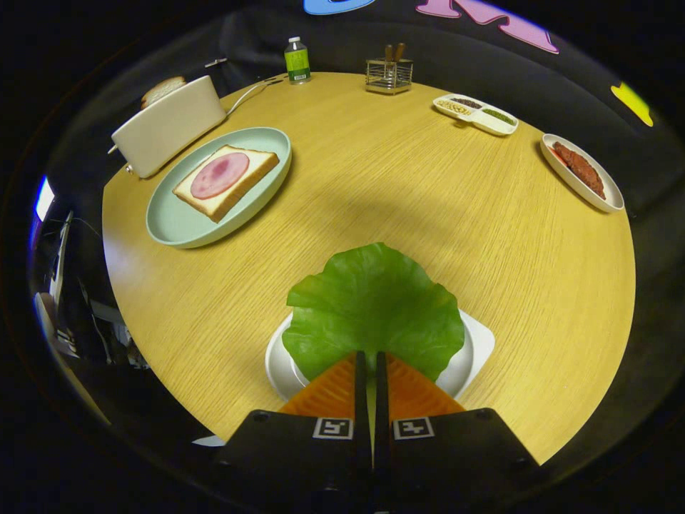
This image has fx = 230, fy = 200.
> How far apart, point to point, are the lettuce leaf at (374,307) and point (283,260)?
a) 34.6 centimeters
b) 18.5 centimeters
c) 5.3 centimeters
d) 9.9 centimeters
d
> How far apart, point to point, are point (412,238) and the plate at (183,225)?
a) 53.4 centimeters
b) 25.2 centimeters
c) 11.9 centimeters
d) 5.6 centimeters
b
> How far apart, point to point, are point (399,384) and point (199,392)?
a) 37.2 centimeters
b) 18.3 centimeters
c) 75.7 centimeters
b
